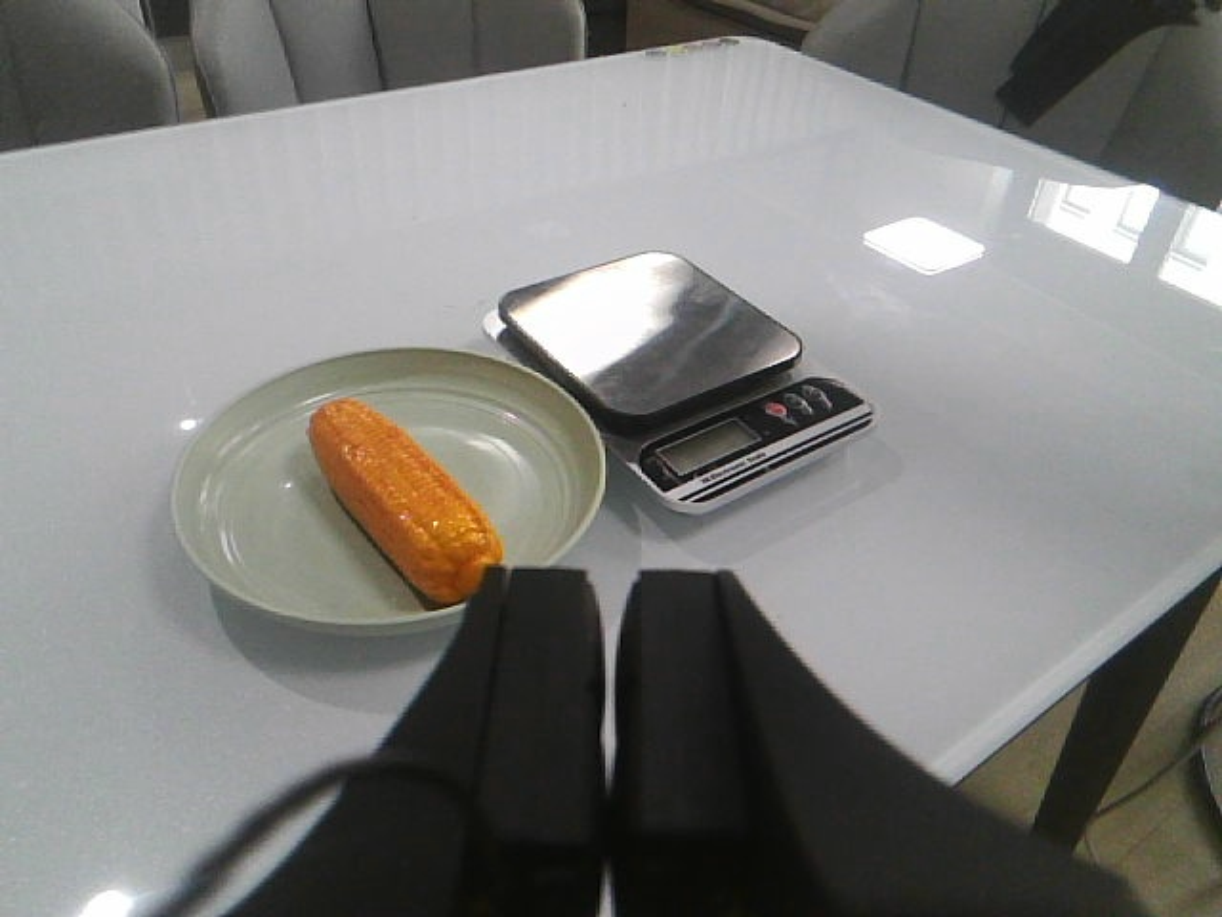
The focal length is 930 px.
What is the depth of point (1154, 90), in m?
1.028
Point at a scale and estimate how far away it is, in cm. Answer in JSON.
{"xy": [690, 383], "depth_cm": 49.4}
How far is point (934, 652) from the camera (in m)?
0.410
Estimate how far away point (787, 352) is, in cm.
52.4
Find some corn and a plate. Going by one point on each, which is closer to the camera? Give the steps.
Corn: pixel (434, 533), depth ≈ 38.5 cm
Plate: pixel (264, 530), depth ≈ 43.0 cm
Comparison: 38.5 < 43.0
Answer: corn
